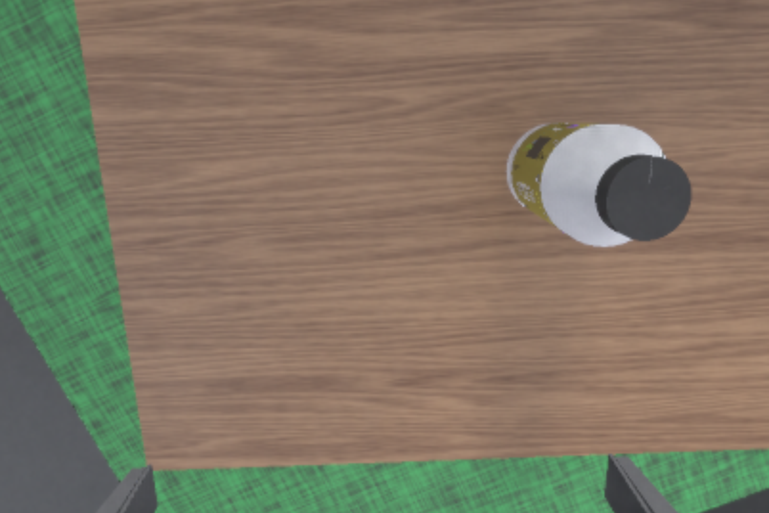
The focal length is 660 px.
From the fingertips, how far forward (along the gripper axis) is the spot at (678,102)? I need it in centimeters.
=> 28.0 cm
In this image, is the spot at (217,108) less than 10 cm from the tips of the fingers? Reply YES or NO.
=> NO
To get the tool pointing straight at the bottle near (599,182), which way do I go and by how much? I need it in centimeters.
=> right: 8.3 cm; up: 3.0 cm
Before approaching the spot at (678,102), how far must I move horizontally and vertically to be lined up? I need it in centimeters.
=> right: 16.6 cm; up: 5.6 cm
Relative to where the hand is now, is the spot at (301,25) left or right?
=> left
camera image wise should i go up or down to be aiming at the spot at (301,25)
=> up
Would a 20 cm advance of the TCP along its approach vector fall short of the spot at (301,25)? Reply YES or NO.
=> YES
